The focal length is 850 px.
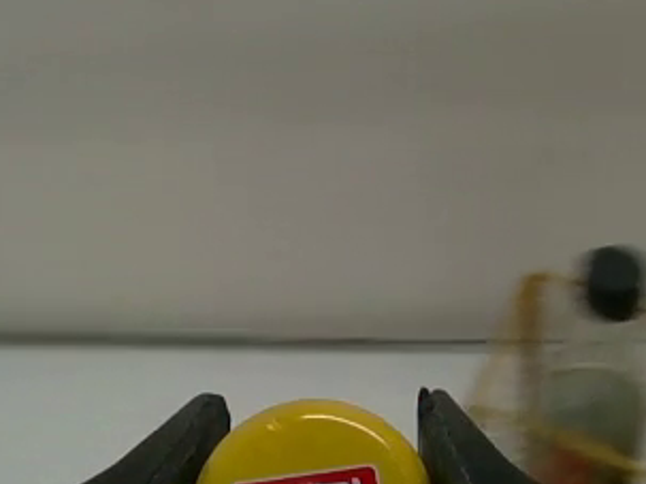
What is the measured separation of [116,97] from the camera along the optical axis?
0.671 m

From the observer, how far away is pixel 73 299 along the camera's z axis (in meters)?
0.817

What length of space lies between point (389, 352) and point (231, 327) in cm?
15.8

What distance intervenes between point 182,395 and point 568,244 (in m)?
0.357

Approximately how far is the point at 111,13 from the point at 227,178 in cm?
15.5

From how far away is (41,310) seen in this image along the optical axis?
0.832 metres

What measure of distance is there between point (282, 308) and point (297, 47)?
25.8 centimetres

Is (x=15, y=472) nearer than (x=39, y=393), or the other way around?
(x=15, y=472)

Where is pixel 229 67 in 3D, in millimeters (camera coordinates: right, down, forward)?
(-69, -129, 641)

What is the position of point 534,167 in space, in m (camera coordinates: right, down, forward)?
(0.164, -0.057, 0.654)

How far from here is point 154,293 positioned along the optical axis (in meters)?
0.796

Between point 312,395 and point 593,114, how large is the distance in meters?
0.324

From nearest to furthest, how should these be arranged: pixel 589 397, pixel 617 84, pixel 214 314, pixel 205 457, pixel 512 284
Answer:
pixel 205 457
pixel 589 397
pixel 617 84
pixel 512 284
pixel 214 314

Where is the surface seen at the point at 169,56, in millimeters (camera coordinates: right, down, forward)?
(-114, -137, 643)

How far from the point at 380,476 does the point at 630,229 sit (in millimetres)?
612

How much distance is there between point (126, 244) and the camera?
764mm

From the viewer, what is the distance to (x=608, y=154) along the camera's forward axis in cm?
63.7

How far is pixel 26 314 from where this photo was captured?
839 millimetres

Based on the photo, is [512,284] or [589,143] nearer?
[589,143]

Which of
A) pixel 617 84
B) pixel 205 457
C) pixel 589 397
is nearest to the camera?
pixel 205 457

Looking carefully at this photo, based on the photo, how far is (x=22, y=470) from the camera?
0.700 m

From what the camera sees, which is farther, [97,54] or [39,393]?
[39,393]

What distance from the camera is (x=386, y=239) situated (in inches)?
28.22
